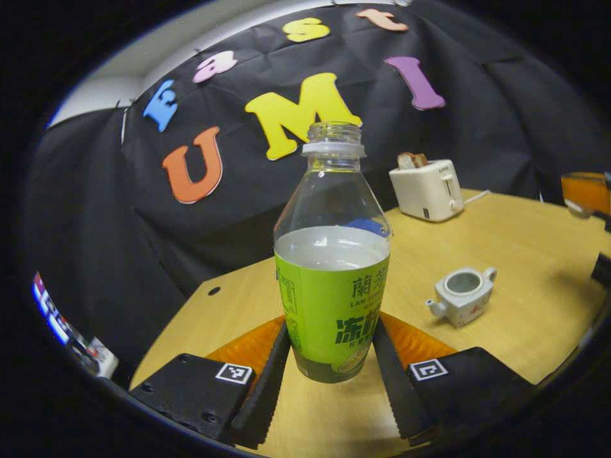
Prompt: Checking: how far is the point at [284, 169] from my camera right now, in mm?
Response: 624 millimetres

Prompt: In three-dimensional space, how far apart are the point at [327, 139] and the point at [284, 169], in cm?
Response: 56.9 centimetres

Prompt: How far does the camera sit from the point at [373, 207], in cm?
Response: 9.1 centimetres

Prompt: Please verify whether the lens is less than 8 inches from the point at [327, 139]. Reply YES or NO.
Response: YES

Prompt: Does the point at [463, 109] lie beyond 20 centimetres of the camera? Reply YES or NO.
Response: YES

